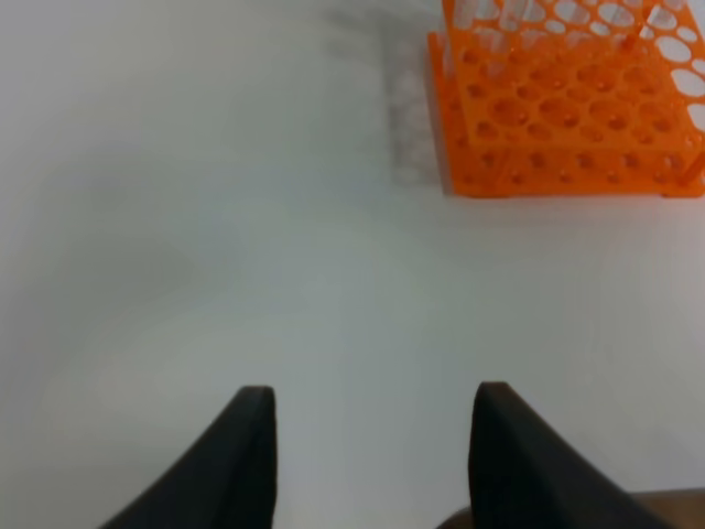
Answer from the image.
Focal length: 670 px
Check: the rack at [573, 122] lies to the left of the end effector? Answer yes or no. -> no
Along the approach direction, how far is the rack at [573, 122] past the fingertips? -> approx. 37.4 centimeters
